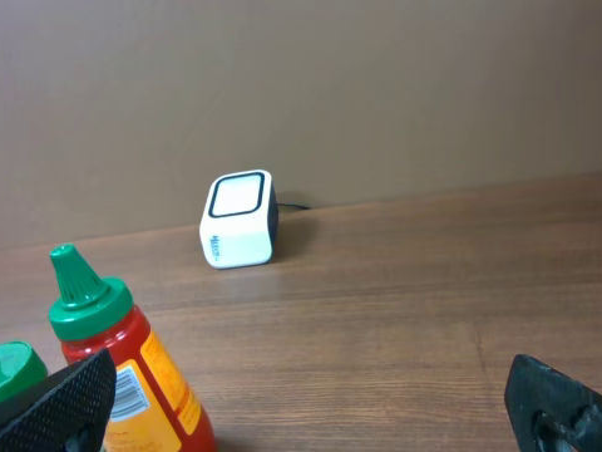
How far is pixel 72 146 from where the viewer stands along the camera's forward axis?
2.110 ft

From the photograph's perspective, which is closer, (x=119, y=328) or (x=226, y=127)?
(x=119, y=328)

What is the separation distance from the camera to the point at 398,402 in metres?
0.297

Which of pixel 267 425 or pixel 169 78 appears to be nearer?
pixel 267 425

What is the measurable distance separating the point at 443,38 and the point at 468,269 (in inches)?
11.62

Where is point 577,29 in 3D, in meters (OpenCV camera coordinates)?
(0.337, -0.240, 0.482)

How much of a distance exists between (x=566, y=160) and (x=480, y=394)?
419 mm

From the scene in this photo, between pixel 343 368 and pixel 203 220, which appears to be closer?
pixel 343 368

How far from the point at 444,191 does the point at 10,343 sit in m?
0.540

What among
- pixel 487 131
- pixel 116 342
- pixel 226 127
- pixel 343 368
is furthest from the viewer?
pixel 226 127

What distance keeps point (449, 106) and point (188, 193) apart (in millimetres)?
412

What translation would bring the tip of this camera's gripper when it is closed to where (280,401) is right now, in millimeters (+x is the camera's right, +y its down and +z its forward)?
(-18, 103, 226)

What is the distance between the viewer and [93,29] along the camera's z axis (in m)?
0.556

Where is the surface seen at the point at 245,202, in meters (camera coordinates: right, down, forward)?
(-0.072, -0.030, 0.528)

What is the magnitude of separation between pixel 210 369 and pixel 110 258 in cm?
34.5

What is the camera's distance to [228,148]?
0.612 meters

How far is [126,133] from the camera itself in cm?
62.2

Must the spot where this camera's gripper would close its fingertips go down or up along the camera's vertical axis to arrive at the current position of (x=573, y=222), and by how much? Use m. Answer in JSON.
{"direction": "up", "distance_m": 0.038}

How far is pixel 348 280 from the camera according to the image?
448mm

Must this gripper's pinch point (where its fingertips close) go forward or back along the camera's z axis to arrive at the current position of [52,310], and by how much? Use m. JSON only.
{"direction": "forward", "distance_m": 0.119}

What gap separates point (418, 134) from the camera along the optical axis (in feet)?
1.859

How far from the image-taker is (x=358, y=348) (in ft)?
1.164

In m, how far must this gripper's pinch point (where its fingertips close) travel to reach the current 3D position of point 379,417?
0.227

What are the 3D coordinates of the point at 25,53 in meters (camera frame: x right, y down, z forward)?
(-0.392, -0.246, 0.583)

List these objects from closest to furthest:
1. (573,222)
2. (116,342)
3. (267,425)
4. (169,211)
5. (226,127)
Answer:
1. (116,342)
2. (267,425)
3. (573,222)
4. (226,127)
5. (169,211)

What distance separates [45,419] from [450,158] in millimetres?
581

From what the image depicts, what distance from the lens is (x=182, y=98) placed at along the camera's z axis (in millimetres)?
585
